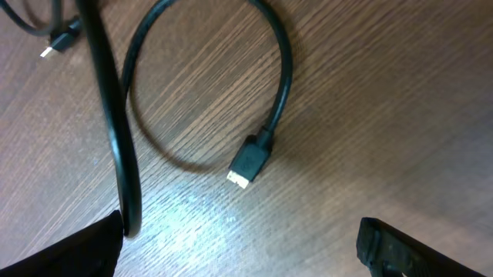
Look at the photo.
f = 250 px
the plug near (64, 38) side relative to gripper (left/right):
Left
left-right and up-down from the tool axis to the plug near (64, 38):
Left: 12.8 centimeters, then up: 6.3 centimeters
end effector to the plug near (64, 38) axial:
11.6 centimeters
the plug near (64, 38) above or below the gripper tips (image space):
Above
